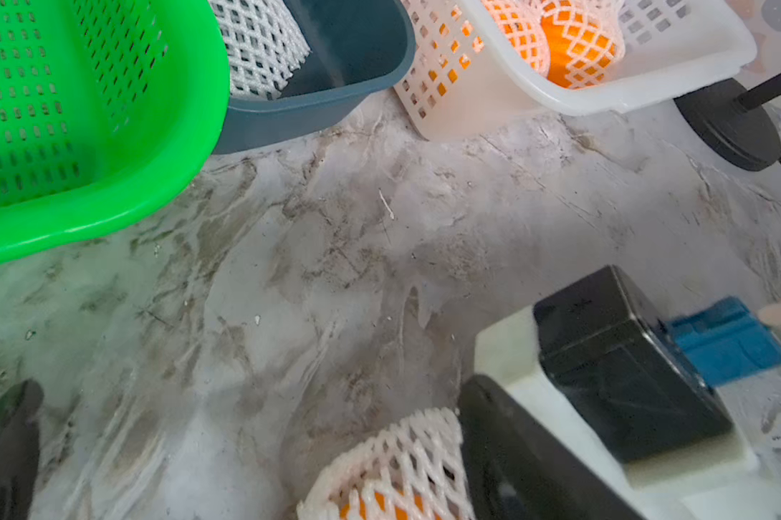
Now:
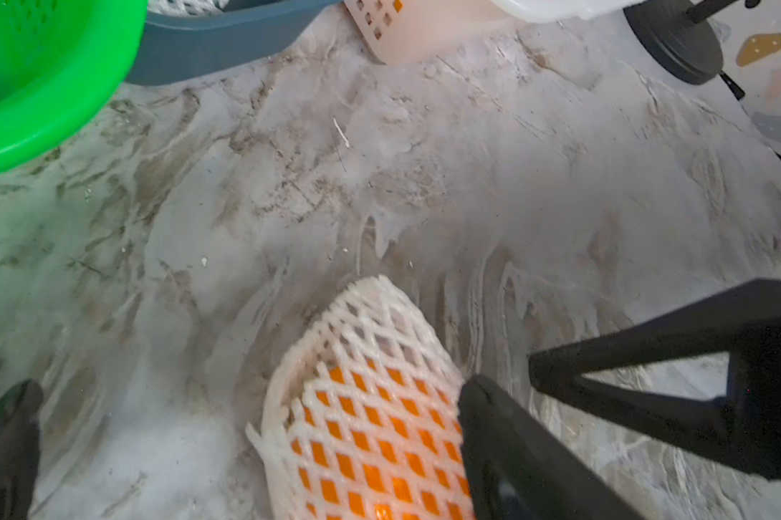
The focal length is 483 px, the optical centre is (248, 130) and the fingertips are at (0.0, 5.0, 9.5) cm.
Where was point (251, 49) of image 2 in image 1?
[306, 127]
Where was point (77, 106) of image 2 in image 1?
[167, 186]
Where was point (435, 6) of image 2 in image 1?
[476, 91]
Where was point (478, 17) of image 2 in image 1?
[518, 104]
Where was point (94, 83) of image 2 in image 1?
[182, 167]
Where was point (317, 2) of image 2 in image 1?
[368, 88]
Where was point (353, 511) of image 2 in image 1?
out of view
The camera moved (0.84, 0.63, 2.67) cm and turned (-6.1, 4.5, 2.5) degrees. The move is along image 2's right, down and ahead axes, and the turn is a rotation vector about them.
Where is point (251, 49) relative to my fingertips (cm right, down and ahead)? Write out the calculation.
In image 1: (306, 127)
Lens distortion: small, but non-square pixels can throw off triangulation
Depth by eye ≈ 24.0 cm
Right of the camera ≈ 0.2 cm
Down from the camera ≈ -3.8 cm
Offset = (right, down, depth) - fingertips = (0.2, -3.8, 24.0) - (0.0, 5.0, 9.5) = (0.2, -8.8, 14.5) cm
Between the fingers? no
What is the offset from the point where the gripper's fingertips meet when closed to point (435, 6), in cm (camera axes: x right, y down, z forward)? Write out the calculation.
In image 1: (476, 91)
Lens distortion: small, but non-square pixels can throw off triangulation
Depth by eye ≈ 23.9 cm
Right of the camera ≈ 9.3 cm
Down from the camera ≈ -5.8 cm
Offset = (right, down, depth) - fingertips = (9.3, -5.8, 23.9) - (0.0, 5.0, 9.5) = (9.3, -10.8, 14.4) cm
Between the fingers? no
